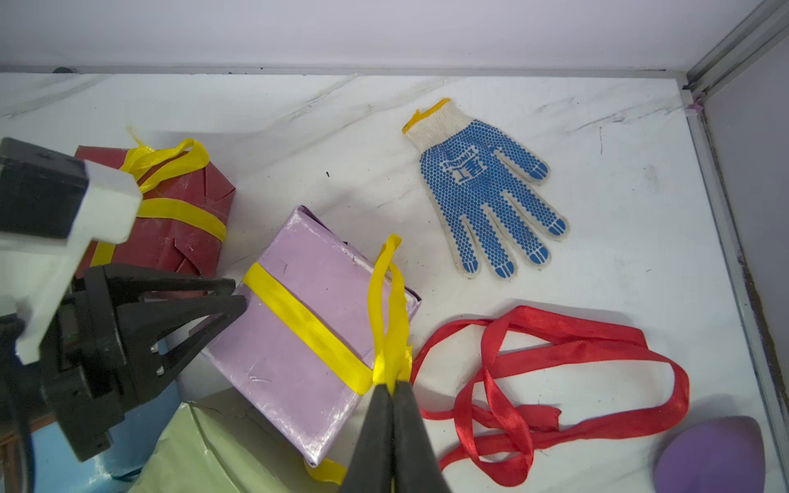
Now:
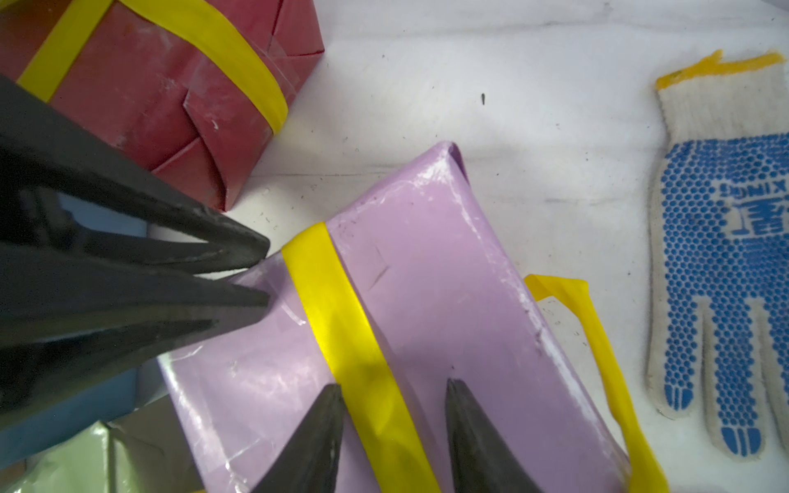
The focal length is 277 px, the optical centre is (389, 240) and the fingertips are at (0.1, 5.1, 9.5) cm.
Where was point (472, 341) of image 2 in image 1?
[330, 274]
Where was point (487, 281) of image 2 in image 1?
[327, 250]
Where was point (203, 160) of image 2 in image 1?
[190, 269]
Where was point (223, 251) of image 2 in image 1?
[216, 293]
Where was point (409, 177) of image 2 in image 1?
[285, 226]
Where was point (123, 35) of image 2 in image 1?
[138, 228]
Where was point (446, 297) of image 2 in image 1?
[314, 263]
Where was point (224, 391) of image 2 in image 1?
[236, 349]
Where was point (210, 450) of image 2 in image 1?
[238, 375]
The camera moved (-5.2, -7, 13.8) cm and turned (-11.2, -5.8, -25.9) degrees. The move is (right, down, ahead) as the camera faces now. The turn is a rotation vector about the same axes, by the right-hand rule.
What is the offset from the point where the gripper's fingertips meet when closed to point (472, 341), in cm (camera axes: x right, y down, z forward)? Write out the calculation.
Same point in image 1: (330, 274)
Lens distortion: small
With the camera's turn undone = (330, 274) rotated by (11.2, 5.8, 25.9) degrees = (361, 199)
Parallax in y = 199 - 341 = -142 px
Pixels from centre = 199 - 240 = -41 px
Depth = (focal length * move down - pixels from centre * move ahead) / parallax = (277 * (-7) - (-41) * 13.8) / (-142) = (-1939 - (-565.8)) / (-142) = -1373.2 / (-142) = 9.7 cm
Right of the camera ≈ 2.9 cm
Down from the camera ≈ 3.3 cm
From the fingertips = (right, down, depth) - fingertips = (2.9, 3.3, 9.7) - (0.1, 5.1, 9.5) = (2.8, -1.8, 0.2) cm
Would closing now pinch that exact spot? maybe
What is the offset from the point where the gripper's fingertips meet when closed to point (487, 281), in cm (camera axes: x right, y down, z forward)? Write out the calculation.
Same point in image 1: (327, 250)
Lens distortion: small
With the camera's turn undone = (327, 250) rotated by (11.2, 5.8, 25.9) degrees = (368, 175)
Parallax in x = 368 - 487 = -119 px
Pixels from centre = 368 - 389 = -21 px
Depth = (focal length * move right - pixels from centre * move ahead) / parallax = (277 * (-5.2) - (-21) * 13.8) / (-119) = (-1440.4 - (-289.8)) / (-119) = -1150.6 / (-119) = 9.7 cm
Right of the camera = (x - centre x) * depth / focal length = (487 - 389) * 9.7 / 277 = 3.4 cm
Down from the camera = (y - centre y) * depth / focal length = (281 - 240) * 9.7 / 277 = 1.4 cm
From the fingertips = (right, down, depth) - fingertips = (3.4, 1.4, 9.7) - (0.1, 5.1, 9.5) = (3.3, -3.7, 0.2) cm
Would closing now pinch that exact spot? no
